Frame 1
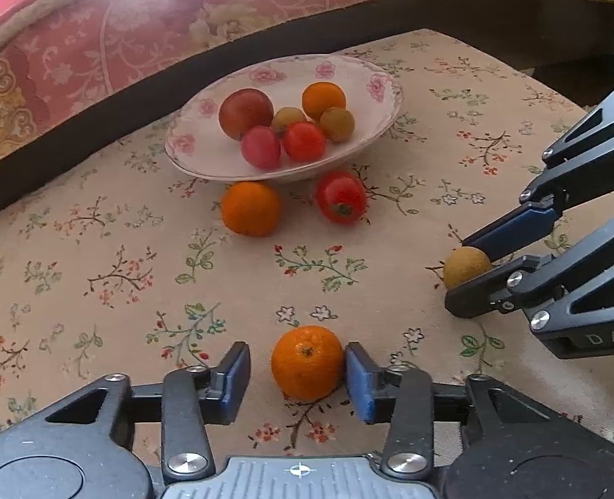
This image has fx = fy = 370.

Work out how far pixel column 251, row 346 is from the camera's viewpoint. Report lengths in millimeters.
180 mm.
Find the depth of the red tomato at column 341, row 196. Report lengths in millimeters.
207 mm.
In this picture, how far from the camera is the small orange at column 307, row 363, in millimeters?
140 mm.
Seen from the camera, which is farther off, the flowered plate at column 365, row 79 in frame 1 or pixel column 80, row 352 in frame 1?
The flowered plate at column 365, row 79 in frame 1.
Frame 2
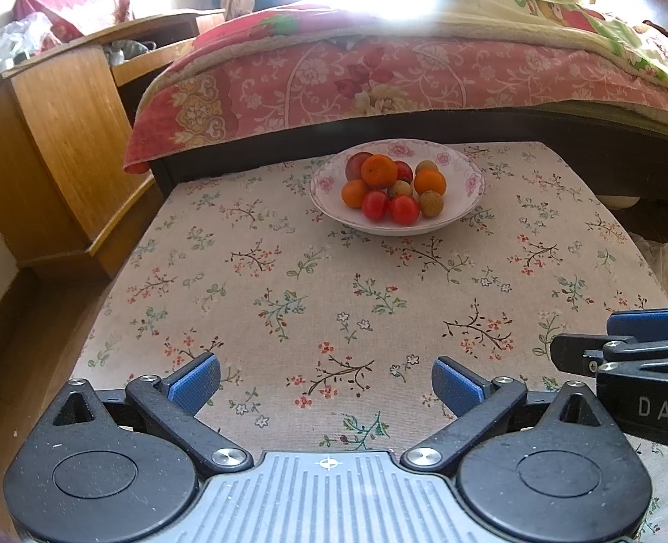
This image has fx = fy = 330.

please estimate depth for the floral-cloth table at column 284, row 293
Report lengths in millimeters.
286 mm.
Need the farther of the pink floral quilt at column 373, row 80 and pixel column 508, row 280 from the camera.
The pink floral quilt at column 373, row 80.
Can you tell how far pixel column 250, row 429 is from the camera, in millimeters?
201 mm.
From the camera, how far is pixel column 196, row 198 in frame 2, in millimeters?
430 mm.
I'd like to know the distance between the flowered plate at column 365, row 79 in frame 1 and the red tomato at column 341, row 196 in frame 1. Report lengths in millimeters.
143 mm.
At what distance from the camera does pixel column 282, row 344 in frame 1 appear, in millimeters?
148 mm.
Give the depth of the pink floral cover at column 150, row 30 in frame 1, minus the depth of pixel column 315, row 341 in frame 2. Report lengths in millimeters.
58 mm.
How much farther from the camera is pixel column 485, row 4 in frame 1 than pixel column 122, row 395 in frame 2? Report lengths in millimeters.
329 mm.
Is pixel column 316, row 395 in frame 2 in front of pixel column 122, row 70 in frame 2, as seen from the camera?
Yes.
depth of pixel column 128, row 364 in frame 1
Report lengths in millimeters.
182 mm.
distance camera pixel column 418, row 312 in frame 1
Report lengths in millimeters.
178 mm.
